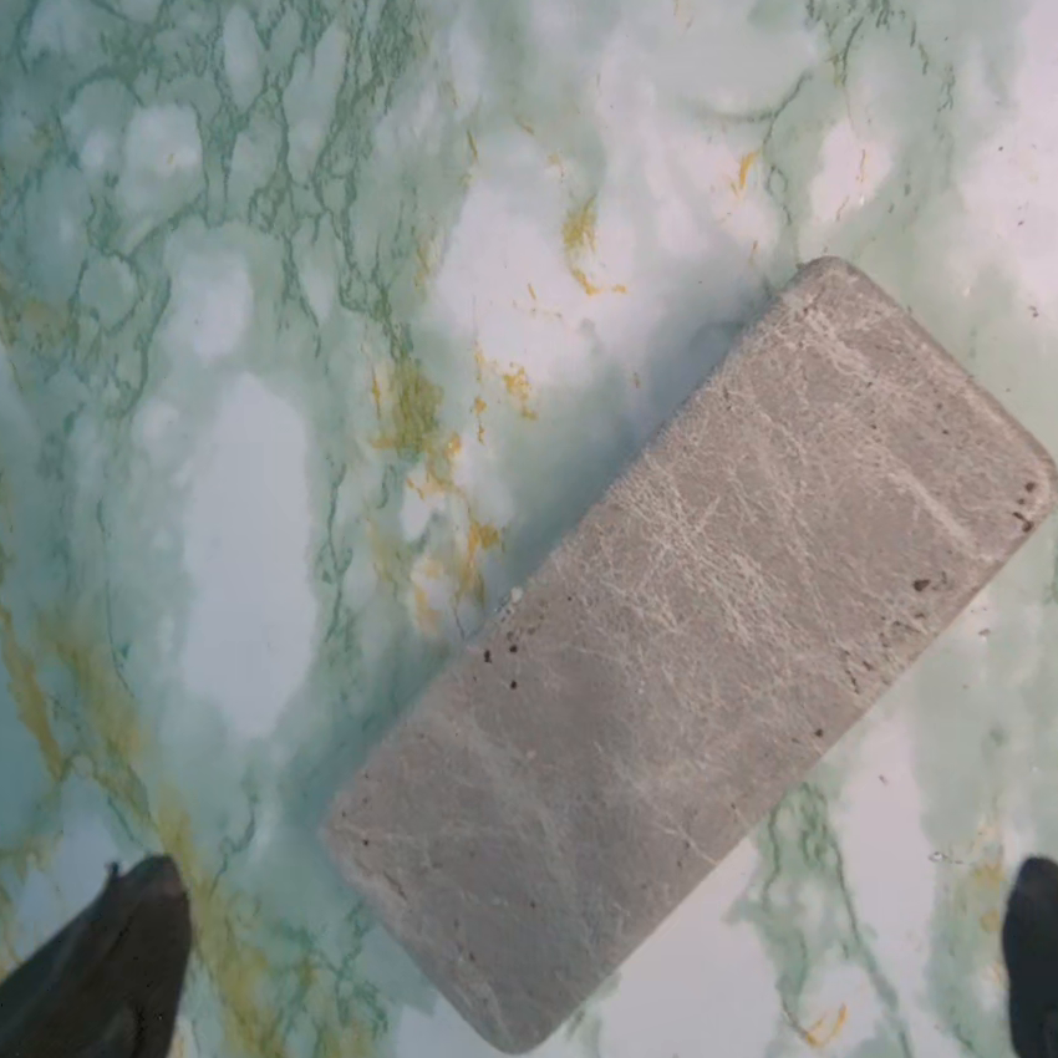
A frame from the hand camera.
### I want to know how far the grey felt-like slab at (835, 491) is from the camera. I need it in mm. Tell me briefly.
The grey felt-like slab at (835, 491) has a depth from the camera of 166 mm.

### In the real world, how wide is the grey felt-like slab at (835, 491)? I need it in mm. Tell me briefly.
The physical width of the grey felt-like slab at (835, 491) comes out to 65 mm.

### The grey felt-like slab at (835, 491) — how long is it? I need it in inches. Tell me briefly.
From one end to the other, the grey felt-like slab at (835, 491) is roughly 6.3 in.

